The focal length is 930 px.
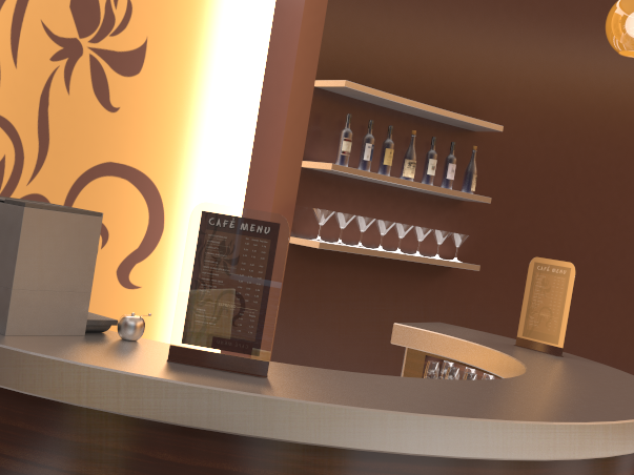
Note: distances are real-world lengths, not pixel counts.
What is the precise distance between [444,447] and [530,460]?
0.32 meters

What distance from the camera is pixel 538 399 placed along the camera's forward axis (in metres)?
2.68

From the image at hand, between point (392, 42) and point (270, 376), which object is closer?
point (270, 376)

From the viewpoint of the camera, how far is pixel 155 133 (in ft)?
17.5

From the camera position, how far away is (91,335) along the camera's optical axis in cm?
261

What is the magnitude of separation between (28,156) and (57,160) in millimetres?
161

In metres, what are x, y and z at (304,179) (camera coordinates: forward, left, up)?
(5.17, 0.07, 0.32)

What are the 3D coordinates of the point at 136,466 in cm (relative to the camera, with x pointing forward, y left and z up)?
(220, 42, -54)

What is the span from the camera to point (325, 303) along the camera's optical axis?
5365 millimetres

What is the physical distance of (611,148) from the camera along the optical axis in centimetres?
640

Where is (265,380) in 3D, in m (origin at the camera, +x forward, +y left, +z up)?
(2.31, 0.13, -0.36)

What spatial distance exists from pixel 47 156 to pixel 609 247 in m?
3.81

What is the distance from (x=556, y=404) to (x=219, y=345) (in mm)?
999

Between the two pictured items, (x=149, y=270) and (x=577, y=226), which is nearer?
(x=149, y=270)

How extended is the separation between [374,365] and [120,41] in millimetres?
2365

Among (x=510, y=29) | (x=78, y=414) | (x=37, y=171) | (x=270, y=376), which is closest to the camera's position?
(x=78, y=414)

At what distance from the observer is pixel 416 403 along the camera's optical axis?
232cm

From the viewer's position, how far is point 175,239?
5.53 metres

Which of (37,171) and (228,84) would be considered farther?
(228,84)

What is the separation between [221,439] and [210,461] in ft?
0.19

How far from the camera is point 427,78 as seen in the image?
5641mm

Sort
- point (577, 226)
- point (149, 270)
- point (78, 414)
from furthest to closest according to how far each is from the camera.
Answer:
point (577, 226), point (149, 270), point (78, 414)

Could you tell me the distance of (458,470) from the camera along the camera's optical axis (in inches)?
89.7
